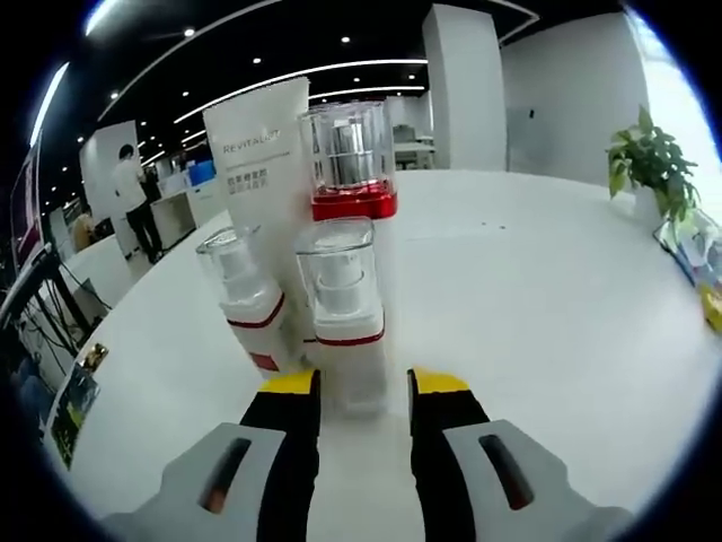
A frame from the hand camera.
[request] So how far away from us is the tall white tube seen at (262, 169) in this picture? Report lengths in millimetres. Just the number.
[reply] 97
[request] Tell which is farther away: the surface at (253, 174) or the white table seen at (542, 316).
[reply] white table seen at (542, 316)
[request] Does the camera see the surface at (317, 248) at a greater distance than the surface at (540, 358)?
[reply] No
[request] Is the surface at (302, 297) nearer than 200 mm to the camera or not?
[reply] Yes
